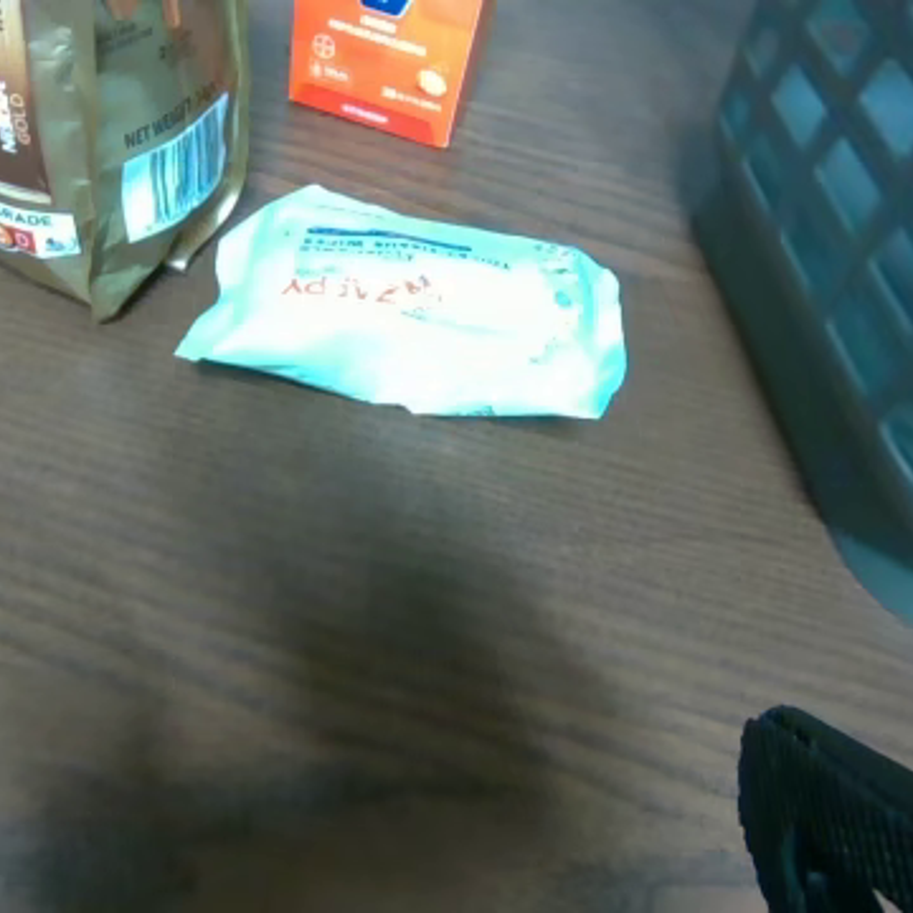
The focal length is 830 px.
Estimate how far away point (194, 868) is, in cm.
17.4
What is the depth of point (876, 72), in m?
0.199
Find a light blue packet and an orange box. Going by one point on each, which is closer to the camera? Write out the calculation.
Light blue packet: at (440, 318), depth ≈ 23.4 cm
Orange box: at (381, 51), depth ≈ 30.1 cm
Depths: 23.4 < 30.1
Answer: light blue packet
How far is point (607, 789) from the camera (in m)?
0.193
